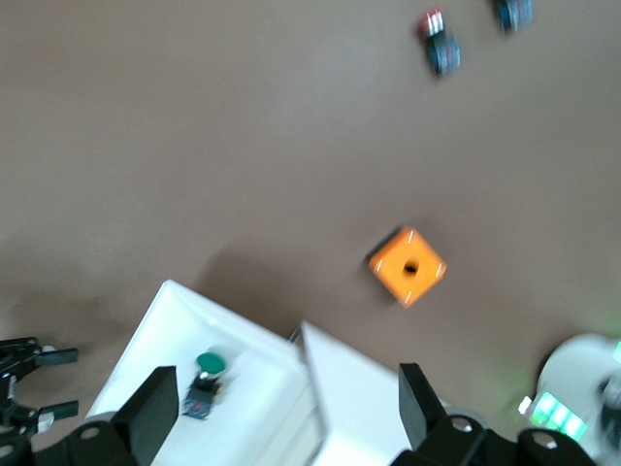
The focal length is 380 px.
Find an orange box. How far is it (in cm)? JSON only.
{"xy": [406, 264], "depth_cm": 52.4}
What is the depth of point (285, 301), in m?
0.575
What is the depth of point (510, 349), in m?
0.622
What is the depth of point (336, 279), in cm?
57.6
